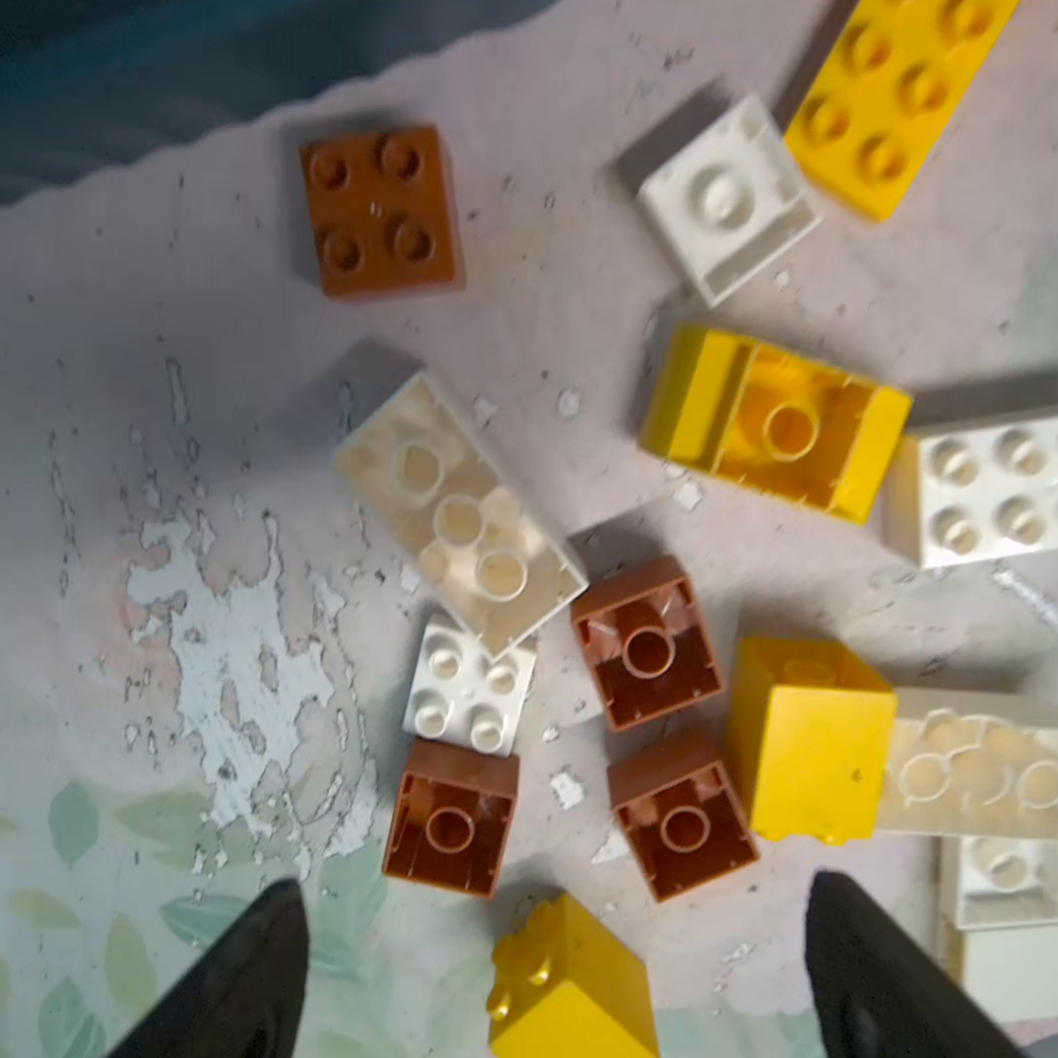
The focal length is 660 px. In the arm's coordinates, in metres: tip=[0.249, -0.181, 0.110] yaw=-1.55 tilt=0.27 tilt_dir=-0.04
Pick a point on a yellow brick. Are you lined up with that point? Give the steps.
Yellow brick: pixel (570, 988)
Where the gripper would land: (545, 627)
Gap right in the image: about 0.006 m
Gap up in the image: about -0.085 m
Image right, in the arm's axes = (cos(yaw), sin(yaw)) = (cos(-1.55), sin(-1.55)) = (0.021, -1.000)
Image up, in the arm's axes = (-sin(yaw), cos(yaw)) = (1.000, 0.021)
Move = gap right * image right + gap up * image up = 0.006 * (0.021, -1.000) + (-0.085) * (1.000, 0.021) = (-0.085, -0.008) m
Target = tip + move = (0.249, -0.181) + (-0.085, -0.008) = (0.164, -0.189) m
Length of the move = sqrt((-0.085)^2 + (-0.008)^2) = 0.085 m
Lined up (within 0.02 m)? 0.085 >= 0.02, so no
